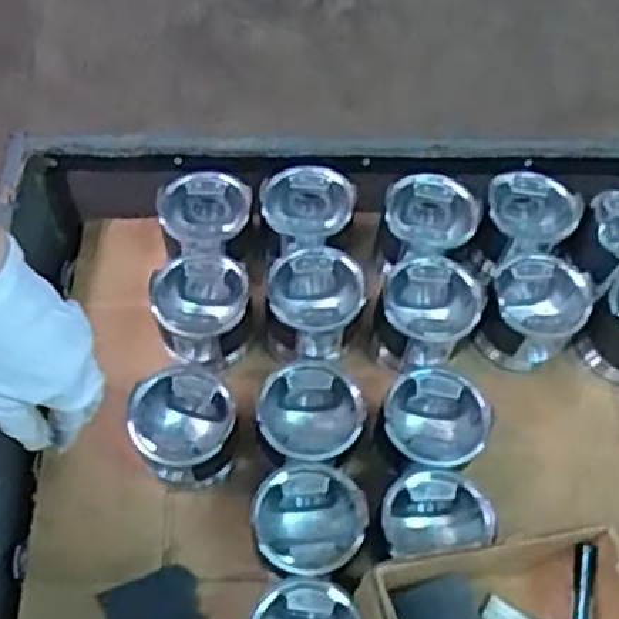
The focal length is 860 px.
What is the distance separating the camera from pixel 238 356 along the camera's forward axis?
0.906 metres

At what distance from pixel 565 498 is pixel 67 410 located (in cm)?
55.0

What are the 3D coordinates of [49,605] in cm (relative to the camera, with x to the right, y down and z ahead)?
(-24.7, 28.1, 79.6)

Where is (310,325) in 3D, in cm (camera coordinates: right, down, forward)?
(0.1, 1.5, 83.8)

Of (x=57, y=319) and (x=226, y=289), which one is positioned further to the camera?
(x=226, y=289)

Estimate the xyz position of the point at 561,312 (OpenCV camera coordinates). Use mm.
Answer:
(258, 3, 901)

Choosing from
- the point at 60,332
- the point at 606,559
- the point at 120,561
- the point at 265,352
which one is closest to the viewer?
the point at 60,332

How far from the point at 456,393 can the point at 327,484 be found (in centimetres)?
15.1

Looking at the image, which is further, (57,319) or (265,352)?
(265,352)

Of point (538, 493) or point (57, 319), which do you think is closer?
point (57, 319)

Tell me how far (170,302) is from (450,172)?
333 mm

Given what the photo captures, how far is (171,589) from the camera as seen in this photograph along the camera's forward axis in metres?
0.806

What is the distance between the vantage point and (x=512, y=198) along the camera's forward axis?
0.966m

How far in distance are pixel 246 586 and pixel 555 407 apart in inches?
14.33

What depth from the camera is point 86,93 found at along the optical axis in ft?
6.298

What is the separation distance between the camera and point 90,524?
82.5 centimetres

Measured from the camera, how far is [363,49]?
1938mm

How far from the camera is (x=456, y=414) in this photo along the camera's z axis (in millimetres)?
843

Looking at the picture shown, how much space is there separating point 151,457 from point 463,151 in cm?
47.6

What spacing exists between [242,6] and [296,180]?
3.906 ft

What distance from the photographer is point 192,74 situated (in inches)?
82.29

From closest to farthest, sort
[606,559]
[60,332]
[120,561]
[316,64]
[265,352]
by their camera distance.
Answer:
1. [60,332]
2. [606,559]
3. [120,561]
4. [265,352]
5. [316,64]

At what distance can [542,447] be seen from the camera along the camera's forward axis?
88.4 centimetres
